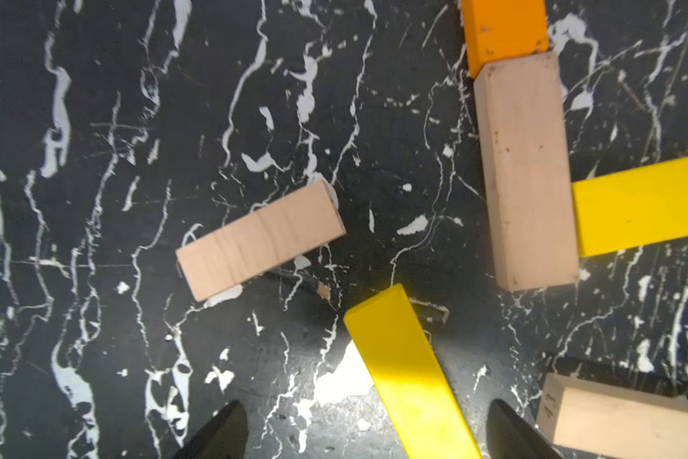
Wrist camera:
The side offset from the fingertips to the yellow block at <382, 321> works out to 0.6 cm to the right.
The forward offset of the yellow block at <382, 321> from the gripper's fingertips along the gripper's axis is 3.3 cm.
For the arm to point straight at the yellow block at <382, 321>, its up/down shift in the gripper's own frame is 0.9 cm up.
